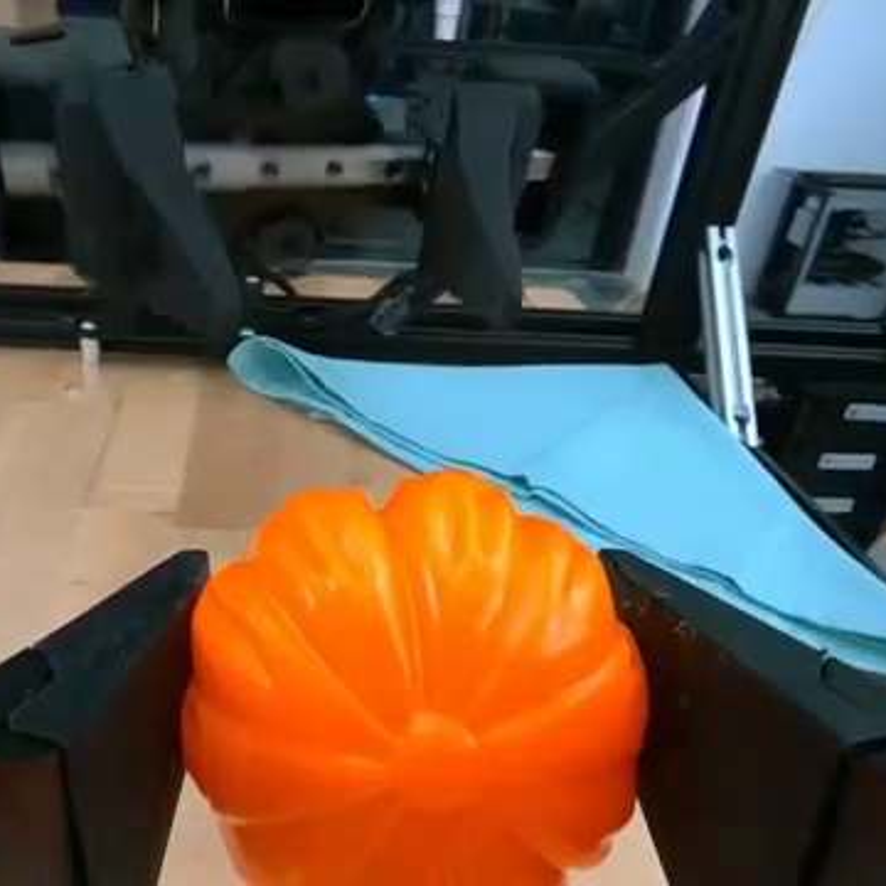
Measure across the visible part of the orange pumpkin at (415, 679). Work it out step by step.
Physical size ≈ 4.7 cm
Edge pixels: (193, 679), (643, 679)
Size in the image = 643 - 193 = 450 px
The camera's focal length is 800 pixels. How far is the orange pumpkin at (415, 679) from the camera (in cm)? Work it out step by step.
Distance = focal length * physical size / size in the image = 800 * 4.7 / 450 = 8.4 cm
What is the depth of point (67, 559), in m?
0.365
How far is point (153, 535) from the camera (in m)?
0.386
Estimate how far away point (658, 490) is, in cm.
43.4
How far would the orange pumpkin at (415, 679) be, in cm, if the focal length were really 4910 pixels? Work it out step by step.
Distance = focal length * physical size / size in the image = 4910 * 4.7 / 450 = 51.3 cm
